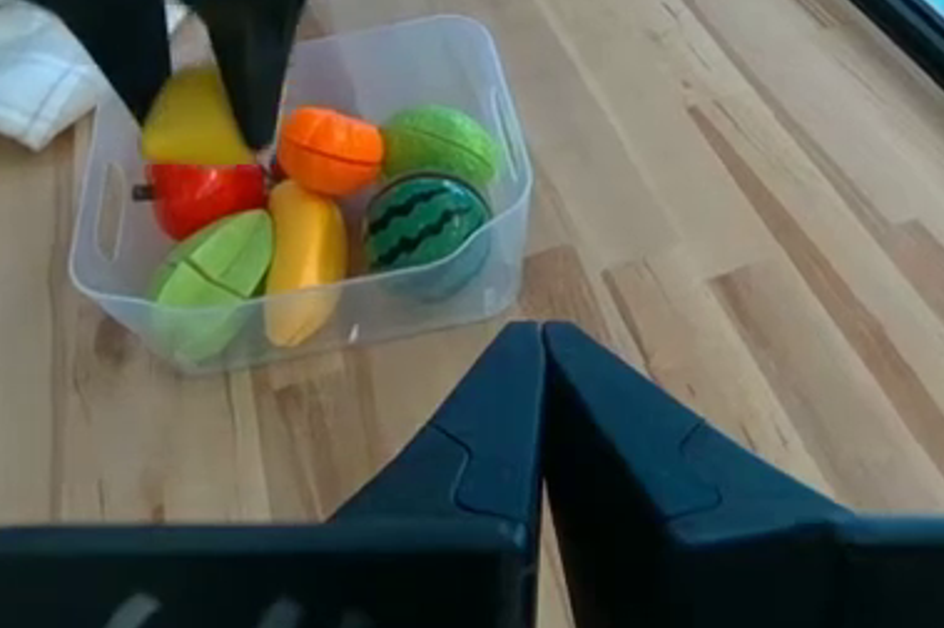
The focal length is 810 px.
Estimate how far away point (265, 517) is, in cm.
33.9
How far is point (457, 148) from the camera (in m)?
0.40
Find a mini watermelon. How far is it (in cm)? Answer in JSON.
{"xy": [424, 210], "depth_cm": 37.4}
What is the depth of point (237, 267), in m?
0.38
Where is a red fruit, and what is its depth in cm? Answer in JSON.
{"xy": [198, 193], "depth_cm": 39.2}
